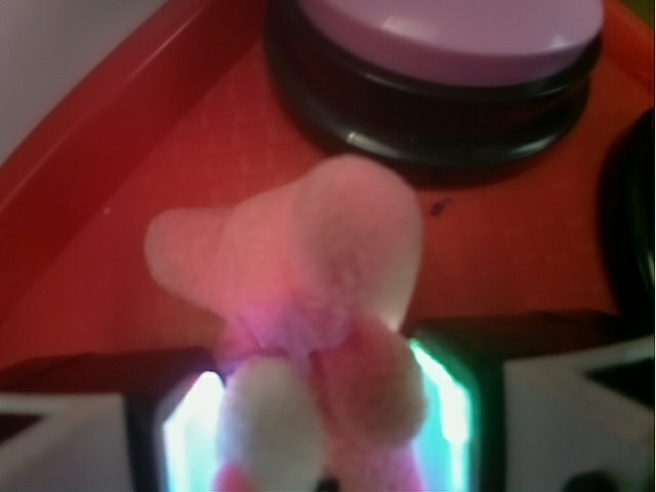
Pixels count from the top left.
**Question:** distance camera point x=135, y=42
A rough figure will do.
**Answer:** about 8 cm

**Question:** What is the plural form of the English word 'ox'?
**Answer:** Oxen

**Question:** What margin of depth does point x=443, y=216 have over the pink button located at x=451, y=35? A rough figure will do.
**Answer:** about 2 cm

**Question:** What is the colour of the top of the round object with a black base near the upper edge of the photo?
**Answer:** Light purple-pink

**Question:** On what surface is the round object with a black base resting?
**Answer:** A red tray

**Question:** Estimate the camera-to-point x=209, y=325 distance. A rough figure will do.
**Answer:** about 7 cm

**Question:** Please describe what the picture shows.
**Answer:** The picture shows a soft pink and white plush item between the glowing fingers of a gripper, above a red tray holding a round, purple-pink-topped object with a black base.

